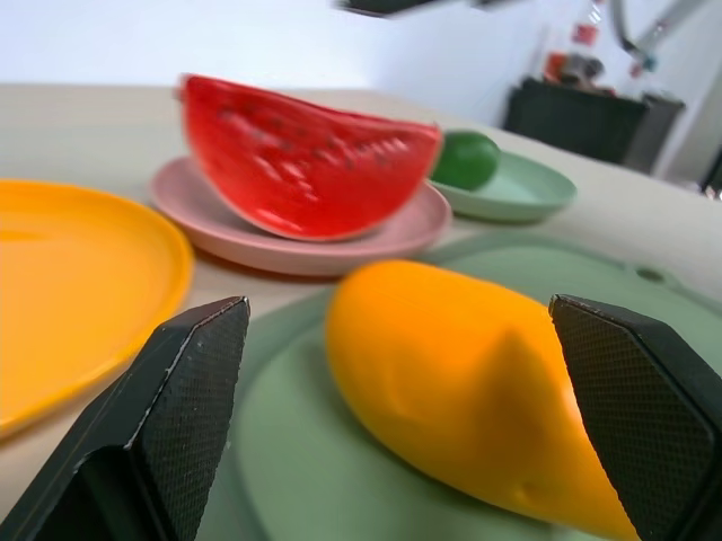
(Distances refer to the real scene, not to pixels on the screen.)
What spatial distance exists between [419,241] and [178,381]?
0.205m

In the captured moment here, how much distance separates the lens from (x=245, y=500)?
126 mm

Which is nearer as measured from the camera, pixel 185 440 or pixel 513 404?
pixel 185 440

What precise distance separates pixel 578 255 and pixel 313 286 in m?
0.204

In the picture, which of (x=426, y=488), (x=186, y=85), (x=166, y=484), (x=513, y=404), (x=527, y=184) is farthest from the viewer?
(x=527, y=184)

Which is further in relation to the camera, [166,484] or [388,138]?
[388,138]

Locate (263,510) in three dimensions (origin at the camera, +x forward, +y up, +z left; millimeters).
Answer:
(124, -67, 28)

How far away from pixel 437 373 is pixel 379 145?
0.187 m

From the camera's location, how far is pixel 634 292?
0.284m

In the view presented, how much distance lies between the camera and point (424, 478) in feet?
0.454

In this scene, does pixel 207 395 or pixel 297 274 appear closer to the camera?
pixel 207 395

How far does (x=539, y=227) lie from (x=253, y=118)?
251mm

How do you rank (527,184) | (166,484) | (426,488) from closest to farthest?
(166,484), (426,488), (527,184)

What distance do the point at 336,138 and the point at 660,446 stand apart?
23.5 cm

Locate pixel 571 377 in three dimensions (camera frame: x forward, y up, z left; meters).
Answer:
(0.093, -0.022, -0.044)

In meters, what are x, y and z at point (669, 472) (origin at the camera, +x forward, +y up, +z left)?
(0.064, -0.029, -0.045)

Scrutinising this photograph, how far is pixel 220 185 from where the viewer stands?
0.255 metres

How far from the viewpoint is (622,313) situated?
81 mm

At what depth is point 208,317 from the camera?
0.081 m

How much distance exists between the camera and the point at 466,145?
15.51 inches

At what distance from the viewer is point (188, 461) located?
0.068m

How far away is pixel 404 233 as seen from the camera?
30.4cm

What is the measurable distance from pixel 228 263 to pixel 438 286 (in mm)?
144
